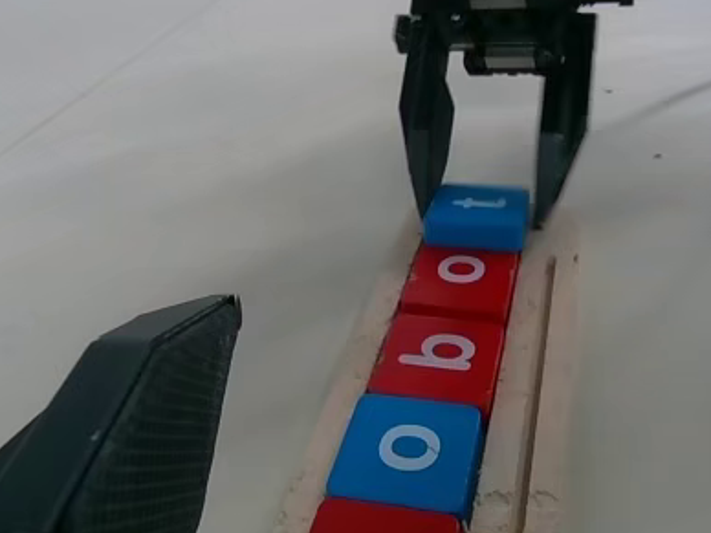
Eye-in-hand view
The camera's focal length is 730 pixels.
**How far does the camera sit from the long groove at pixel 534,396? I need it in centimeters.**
17.6 cm.

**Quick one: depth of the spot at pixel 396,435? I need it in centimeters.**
16.4 cm.

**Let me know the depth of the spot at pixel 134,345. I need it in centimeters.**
7.7 cm.

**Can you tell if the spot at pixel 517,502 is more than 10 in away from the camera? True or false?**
False.

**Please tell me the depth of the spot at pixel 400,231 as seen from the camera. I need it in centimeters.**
24.8 cm.

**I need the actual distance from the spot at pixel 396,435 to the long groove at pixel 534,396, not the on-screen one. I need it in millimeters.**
37 mm.

